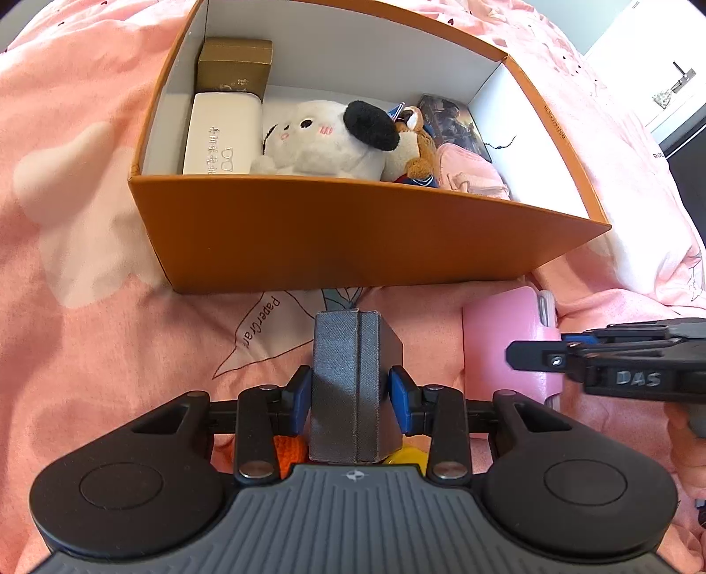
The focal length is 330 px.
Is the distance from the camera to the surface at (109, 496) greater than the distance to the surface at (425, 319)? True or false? False
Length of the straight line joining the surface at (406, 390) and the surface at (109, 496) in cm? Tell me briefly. The surface at (109, 496) lies at a distance from the surface at (406, 390) of about 9.7 cm.
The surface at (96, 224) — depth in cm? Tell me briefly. Along the camera's viewing axis, the surface at (96, 224) is 14.0 cm out.
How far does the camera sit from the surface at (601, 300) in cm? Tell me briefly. In camera coordinates, the surface at (601, 300) has a depth of 26.1 cm.
